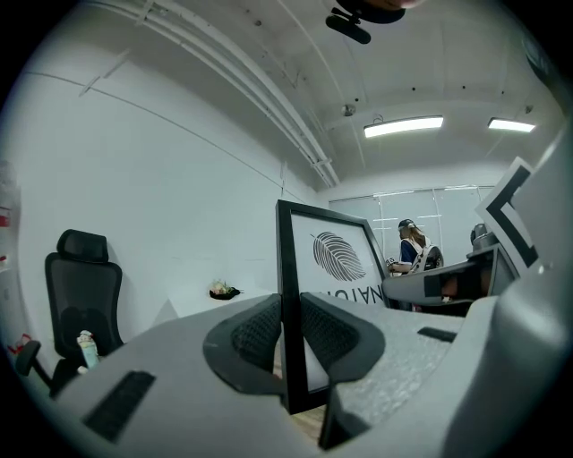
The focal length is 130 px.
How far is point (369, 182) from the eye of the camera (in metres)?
2.569

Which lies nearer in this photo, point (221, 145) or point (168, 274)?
point (168, 274)

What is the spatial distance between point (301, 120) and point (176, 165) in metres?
1.476

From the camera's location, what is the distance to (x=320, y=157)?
2188 mm

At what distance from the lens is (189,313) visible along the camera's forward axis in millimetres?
638

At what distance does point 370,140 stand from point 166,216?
3629 mm

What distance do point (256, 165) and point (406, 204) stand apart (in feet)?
9.124

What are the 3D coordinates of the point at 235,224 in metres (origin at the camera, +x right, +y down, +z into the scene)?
(-0.544, -0.030, 1.357)

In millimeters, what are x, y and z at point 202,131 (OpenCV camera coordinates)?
(-828, -953, 1033)

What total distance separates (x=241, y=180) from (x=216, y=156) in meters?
0.376

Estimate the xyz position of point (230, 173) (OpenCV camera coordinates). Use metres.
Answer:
(-0.604, -0.576, 1.327)

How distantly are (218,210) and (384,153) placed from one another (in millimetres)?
3414

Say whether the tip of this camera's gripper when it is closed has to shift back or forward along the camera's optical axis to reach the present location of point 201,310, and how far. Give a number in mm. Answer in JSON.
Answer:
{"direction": "forward", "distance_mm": 601}

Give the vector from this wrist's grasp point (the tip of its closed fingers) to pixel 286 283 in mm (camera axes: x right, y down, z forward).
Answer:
(-9, -3, 8)

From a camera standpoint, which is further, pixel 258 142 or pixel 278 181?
pixel 278 181

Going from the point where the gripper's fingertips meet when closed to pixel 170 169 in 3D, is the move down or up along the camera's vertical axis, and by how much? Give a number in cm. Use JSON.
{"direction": "up", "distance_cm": 52.1}

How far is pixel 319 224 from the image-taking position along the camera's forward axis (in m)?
0.158

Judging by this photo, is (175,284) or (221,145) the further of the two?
(221,145)

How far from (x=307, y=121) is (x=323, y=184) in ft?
4.981

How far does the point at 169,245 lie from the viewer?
0.837 m

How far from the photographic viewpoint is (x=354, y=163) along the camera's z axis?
9.208 ft

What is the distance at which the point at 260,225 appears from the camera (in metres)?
1.657

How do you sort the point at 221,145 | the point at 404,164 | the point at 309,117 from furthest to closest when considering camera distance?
the point at 404,164
the point at 309,117
the point at 221,145

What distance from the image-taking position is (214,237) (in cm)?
116.0

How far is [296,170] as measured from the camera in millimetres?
2521

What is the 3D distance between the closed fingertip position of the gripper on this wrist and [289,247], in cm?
4.1

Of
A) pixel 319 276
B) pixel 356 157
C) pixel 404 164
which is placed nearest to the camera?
pixel 319 276
